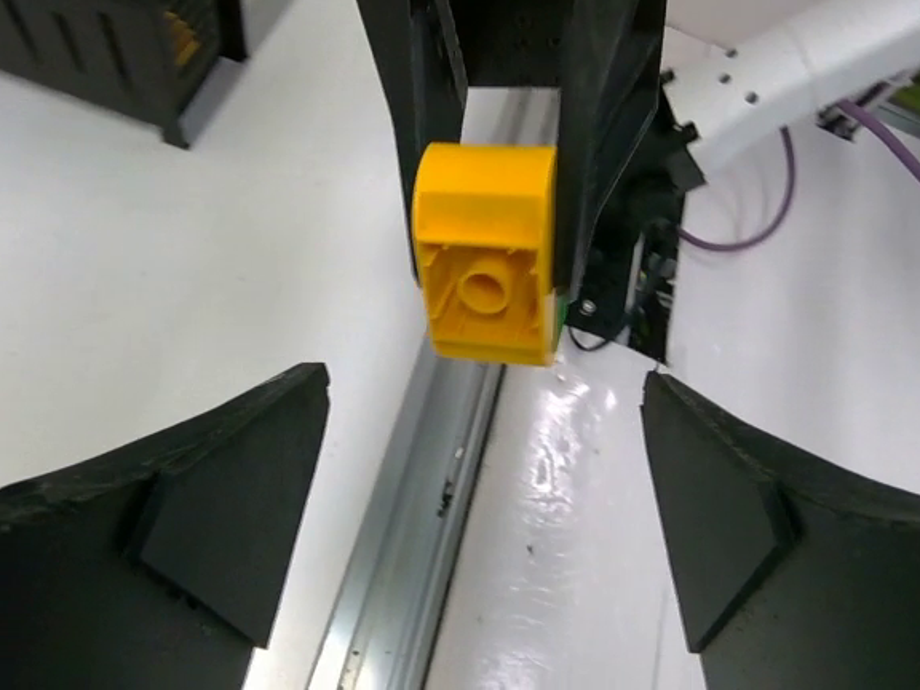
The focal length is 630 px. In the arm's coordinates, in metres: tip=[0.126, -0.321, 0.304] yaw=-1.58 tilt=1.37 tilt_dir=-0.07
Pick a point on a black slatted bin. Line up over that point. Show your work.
Black slatted bin: at (117, 15)
Spot straight below the gripper: (371, 543)
Offset right in the picture ≈ -0.190 m
Offset up in the picture ≈ 0.272 m
Picture right, in the arm's axes = (cos(yaw), sin(yaw)) = (cos(-1.58), sin(-1.58)) = (-0.009, -1.000)
Picture up, in the arm's axes = (-sin(yaw), cos(yaw)) = (1.000, -0.009)
Move = offset right × picture right + offset up × picture up = -0.190 × (-0.009, -1.000) + 0.272 × (1.000, -0.009) = (0.274, 0.188) m
Goal = tip + move = (0.126, -0.321) + (0.274, 0.188) = (0.400, -0.133) m
Length of the move = √(0.274² + 0.188²) = 0.332 m
Already lined up (within 0.02 m)? 0.332 ≥ 0.02, so no
